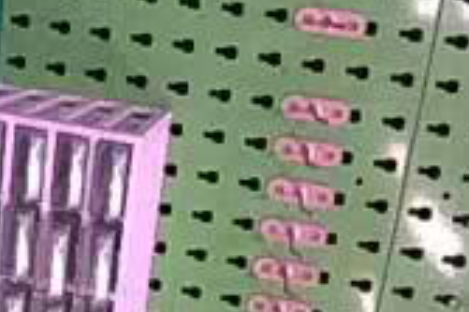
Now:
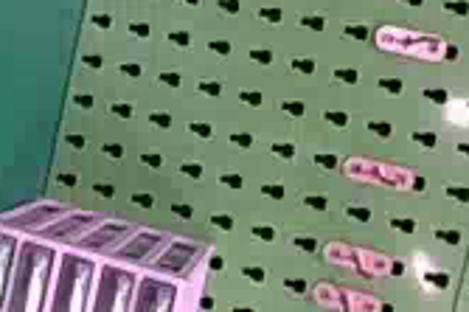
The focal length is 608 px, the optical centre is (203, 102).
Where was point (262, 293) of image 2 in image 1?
[224, 155]
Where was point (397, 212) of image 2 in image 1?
[351, 59]
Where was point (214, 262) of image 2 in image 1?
[174, 129]
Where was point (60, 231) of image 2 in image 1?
[12, 109]
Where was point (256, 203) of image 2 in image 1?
[211, 66]
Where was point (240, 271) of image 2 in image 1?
[200, 135]
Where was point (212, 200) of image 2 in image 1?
[166, 68]
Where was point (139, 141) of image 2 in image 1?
[85, 15]
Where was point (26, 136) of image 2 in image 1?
out of view
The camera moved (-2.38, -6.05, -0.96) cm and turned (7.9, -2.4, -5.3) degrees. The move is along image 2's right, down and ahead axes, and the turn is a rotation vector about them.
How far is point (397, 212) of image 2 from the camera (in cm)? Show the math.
Match in image 1: (351, 59)
Lens distortion: small
With the camera's turn undone = (351, 59) rotated by (-7.9, 2.4, 5.3) degrees = (378, 158)
Shift in y = 158 - 212 = -54 px
Pixels from centre = 158 - 102 = 56 px
Depth = (focal length * move down - pixels from centre * move ahead) / shift = (608 * (-6.05) - 56 * (-0.96)) / (-54) = (-3678.4 - (-53.76)) / (-54) = -3624.64 / (-54) = 67.1 cm
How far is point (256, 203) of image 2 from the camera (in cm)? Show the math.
Match in image 1: (211, 66)
Lens distortion: small
With the camera's turn undone = (211, 66) rotated by (-7.9, 2.4, 5.3) degrees = (236, 152)
Shift in y = 152 - 203 = -51 px
Pixels from centre = 152 - 102 = 50 px
Depth = (focal length * move down - pixels from centre * move ahead) / shift = (608 * (-6.05) - 50 * (-0.96)) / (-51) = (-3678.4 - (-48)) / (-51) = -3630.4 / (-51) = 71.2 cm
